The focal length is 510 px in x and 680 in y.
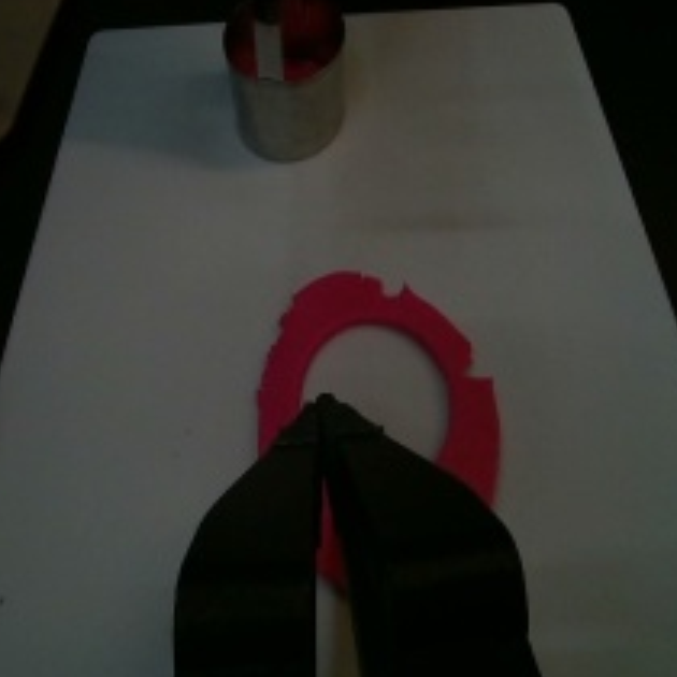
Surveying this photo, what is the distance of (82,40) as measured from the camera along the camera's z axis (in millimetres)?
305

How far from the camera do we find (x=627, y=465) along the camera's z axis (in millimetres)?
190

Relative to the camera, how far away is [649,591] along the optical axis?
172mm

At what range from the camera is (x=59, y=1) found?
322 millimetres

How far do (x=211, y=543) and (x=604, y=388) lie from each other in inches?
7.00

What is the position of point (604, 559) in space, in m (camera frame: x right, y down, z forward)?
(0.092, 0.057, 0.177)

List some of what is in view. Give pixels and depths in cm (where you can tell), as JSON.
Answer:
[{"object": "white cutting board", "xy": [156, 320], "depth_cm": 21.4}, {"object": "metal cutter", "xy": [291, 95], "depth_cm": 23.7}, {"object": "flat ring", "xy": [382, 294]}]

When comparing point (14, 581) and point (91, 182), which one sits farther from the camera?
point (91, 182)

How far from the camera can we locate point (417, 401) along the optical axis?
0.664 feet

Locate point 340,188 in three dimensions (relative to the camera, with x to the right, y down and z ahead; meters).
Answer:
(0.001, -0.054, 0.246)

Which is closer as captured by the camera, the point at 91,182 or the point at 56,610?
the point at 56,610

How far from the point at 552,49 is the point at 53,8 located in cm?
31.2

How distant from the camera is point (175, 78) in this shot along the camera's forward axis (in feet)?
0.92

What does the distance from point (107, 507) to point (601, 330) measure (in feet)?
0.67

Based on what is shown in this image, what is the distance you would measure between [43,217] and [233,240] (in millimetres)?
99

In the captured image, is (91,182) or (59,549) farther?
(91,182)

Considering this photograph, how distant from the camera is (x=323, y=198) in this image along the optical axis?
243mm

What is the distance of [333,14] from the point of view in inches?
9.53
